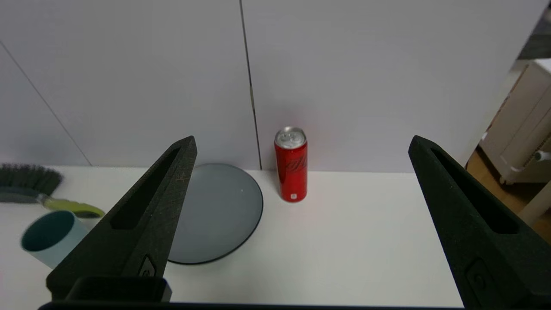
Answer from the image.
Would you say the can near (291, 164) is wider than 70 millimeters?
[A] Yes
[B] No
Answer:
B
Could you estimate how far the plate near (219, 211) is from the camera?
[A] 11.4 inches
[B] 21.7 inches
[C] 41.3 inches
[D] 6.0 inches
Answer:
B
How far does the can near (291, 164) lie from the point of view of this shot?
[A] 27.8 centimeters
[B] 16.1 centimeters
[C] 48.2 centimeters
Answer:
C
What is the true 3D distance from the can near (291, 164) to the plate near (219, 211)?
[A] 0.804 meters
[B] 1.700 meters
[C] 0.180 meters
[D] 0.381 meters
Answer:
C
